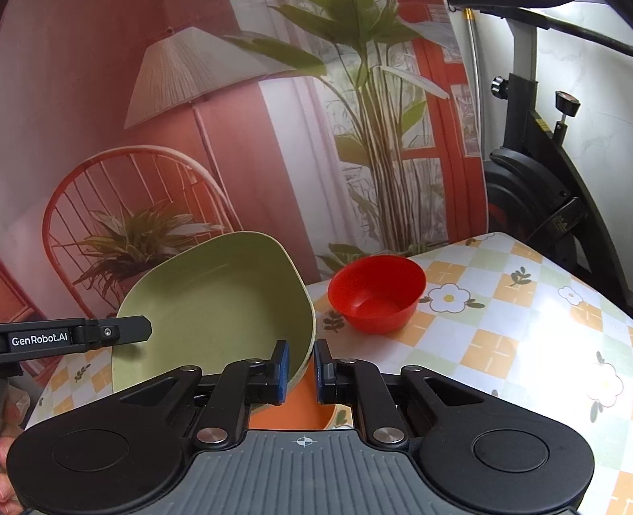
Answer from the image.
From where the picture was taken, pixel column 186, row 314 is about 19.5cm away.
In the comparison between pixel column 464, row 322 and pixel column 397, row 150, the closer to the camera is pixel column 464, row 322.
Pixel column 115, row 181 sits 42.2cm from the camera.
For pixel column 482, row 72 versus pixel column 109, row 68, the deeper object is pixel column 482, row 72.
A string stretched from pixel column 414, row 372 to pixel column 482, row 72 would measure 107.4cm.
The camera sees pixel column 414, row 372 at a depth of 8.7cm.
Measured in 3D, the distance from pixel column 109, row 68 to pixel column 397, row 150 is 52.4cm.
